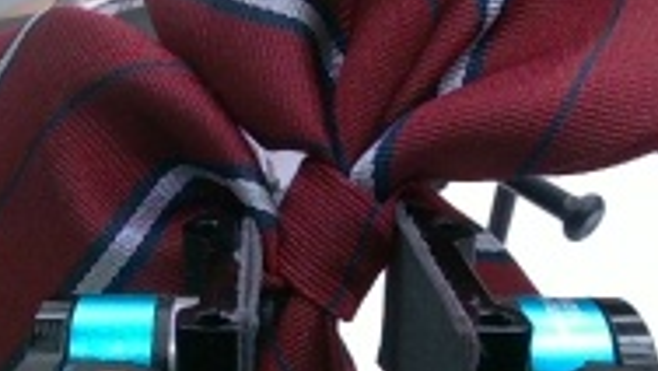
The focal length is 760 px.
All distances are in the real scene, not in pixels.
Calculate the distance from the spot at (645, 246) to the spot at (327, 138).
about 0.429 m
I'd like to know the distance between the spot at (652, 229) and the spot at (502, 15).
about 0.438 m
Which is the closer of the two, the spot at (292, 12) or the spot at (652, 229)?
the spot at (292, 12)
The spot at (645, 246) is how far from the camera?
about 0.474 m
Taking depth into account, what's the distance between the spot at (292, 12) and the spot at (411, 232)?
about 0.029 m
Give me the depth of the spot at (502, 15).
about 0.092 m
